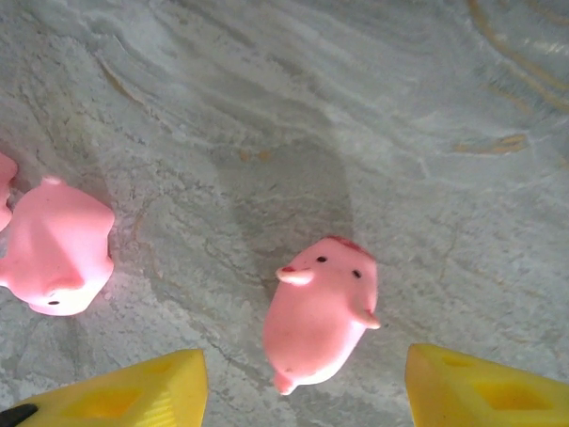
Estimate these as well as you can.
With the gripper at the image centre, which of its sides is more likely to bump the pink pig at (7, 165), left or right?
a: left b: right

a

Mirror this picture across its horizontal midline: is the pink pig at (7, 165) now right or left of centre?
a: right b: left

b

